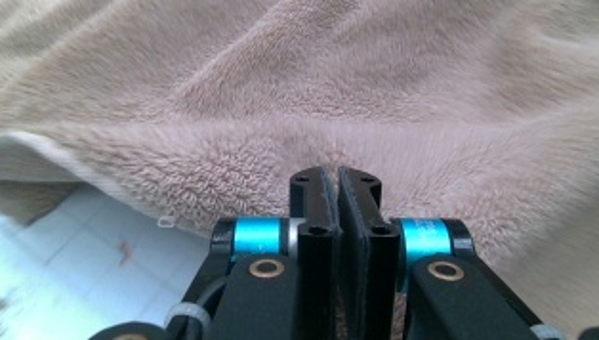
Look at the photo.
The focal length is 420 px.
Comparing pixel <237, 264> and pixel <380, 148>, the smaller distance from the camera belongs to pixel <237, 264>.
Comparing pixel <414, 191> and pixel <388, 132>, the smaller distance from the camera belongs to pixel <414, 191>.
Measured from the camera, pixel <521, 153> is 0.159 metres away.
